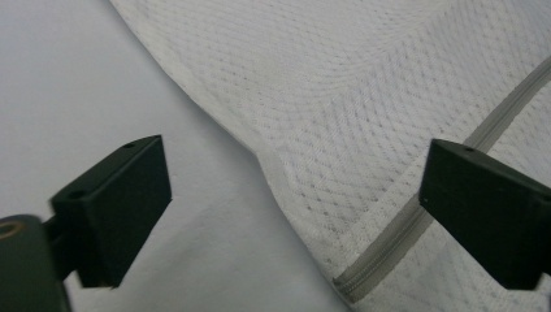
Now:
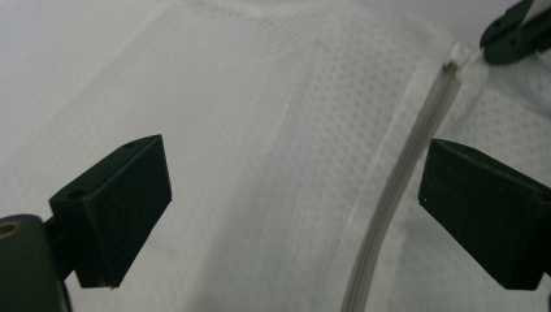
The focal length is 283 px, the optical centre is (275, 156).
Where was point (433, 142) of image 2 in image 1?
on the gripper
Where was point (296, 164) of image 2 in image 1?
out of view
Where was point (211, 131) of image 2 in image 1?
out of view
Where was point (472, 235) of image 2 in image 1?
on the gripper
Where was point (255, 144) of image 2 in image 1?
out of view
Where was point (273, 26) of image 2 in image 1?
out of view
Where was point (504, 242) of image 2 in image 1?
on the gripper
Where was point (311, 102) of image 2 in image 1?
out of view
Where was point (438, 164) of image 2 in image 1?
on the gripper
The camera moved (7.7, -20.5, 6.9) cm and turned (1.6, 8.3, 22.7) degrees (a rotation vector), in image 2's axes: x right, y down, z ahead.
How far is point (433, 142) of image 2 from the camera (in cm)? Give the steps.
Match in image 1: it moves with the camera, so can't triangulate
Estimated depth ≈ 9.1 cm
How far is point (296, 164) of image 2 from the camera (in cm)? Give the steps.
Match in image 1: out of view, so can't triangulate
Estimated depth ≈ 17.9 cm
